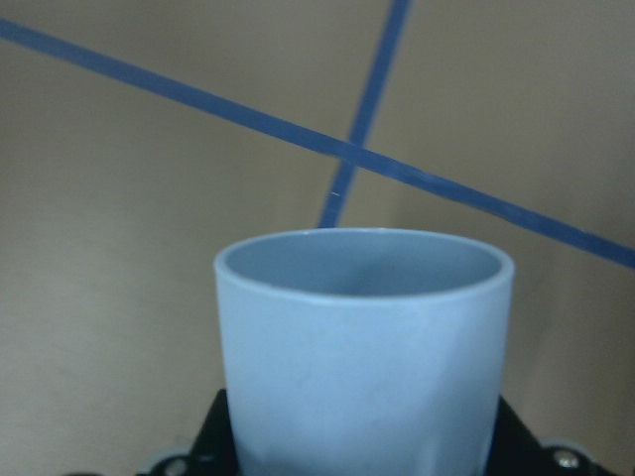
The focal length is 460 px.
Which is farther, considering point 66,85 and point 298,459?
point 66,85

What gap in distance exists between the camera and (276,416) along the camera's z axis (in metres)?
0.115

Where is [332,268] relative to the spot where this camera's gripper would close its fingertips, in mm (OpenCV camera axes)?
(-7, -47, 14)

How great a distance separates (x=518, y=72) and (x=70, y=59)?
23.5 centimetres

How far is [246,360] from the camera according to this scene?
0.121m

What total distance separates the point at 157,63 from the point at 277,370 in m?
0.190

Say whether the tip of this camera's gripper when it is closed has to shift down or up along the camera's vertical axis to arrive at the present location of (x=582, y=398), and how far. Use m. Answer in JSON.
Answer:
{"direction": "down", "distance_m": 0.028}

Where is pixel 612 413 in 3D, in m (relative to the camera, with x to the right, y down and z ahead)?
(0.159, 0.094, 0.247)

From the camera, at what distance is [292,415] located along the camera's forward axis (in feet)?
0.371

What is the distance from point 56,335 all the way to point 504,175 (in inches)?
9.77

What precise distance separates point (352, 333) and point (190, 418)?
0.167 meters

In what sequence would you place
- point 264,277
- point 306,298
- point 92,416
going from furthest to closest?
point 92,416 > point 264,277 > point 306,298

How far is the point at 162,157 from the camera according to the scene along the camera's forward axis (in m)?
0.238

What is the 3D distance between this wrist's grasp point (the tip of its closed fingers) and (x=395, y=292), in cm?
4.5

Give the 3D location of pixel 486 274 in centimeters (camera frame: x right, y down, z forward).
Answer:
(7.1, 1.5, 19.6)

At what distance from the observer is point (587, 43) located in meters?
0.247

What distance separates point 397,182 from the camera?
9.56 inches

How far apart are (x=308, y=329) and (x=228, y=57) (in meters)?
0.182

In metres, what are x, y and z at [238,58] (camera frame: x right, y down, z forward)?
(-0.042, -0.095, 0.240)

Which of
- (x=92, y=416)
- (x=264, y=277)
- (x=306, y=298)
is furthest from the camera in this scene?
(x=92, y=416)

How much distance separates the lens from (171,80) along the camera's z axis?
238 millimetres

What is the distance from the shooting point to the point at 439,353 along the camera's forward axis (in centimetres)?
11.9

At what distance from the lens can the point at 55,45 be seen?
0.236 meters

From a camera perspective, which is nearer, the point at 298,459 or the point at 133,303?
the point at 298,459

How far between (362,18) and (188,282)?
0.166 m

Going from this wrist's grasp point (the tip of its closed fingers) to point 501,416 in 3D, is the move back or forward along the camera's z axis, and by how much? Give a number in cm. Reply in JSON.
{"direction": "back", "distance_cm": 3.2}

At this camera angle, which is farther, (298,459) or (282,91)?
(282,91)
